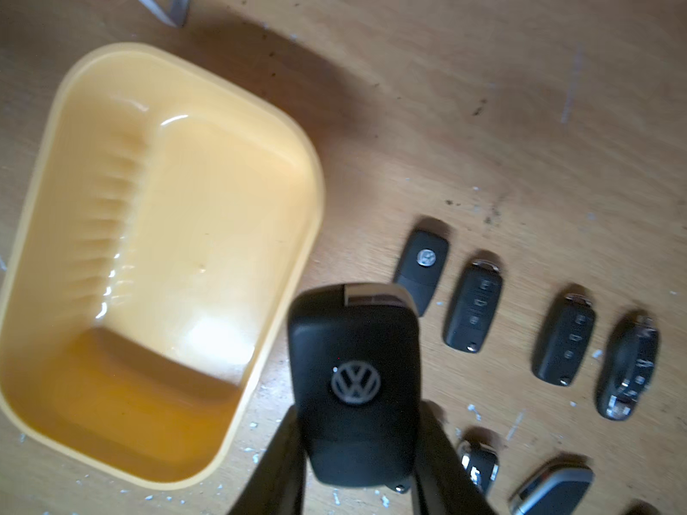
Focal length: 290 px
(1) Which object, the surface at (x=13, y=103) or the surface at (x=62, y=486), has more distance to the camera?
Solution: The surface at (x=62, y=486)
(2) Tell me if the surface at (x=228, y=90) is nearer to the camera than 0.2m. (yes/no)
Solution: Yes
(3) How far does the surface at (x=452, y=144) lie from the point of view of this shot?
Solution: Approximately 0.223m
